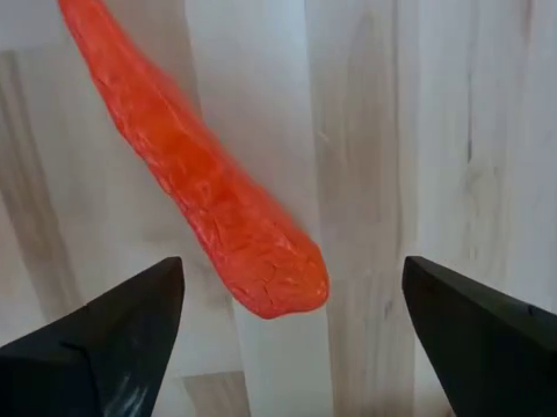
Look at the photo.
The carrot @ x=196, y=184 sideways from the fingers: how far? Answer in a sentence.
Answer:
The off-center distance of the carrot @ x=196, y=184 from the gripper centerline is 0.032 m to the left.
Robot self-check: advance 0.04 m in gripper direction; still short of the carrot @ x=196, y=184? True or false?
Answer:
False.
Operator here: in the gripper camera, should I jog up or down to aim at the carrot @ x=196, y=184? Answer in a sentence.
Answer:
To aim directly at the carrot @ x=196, y=184, the end effector must shift, in its own camera frame, up.
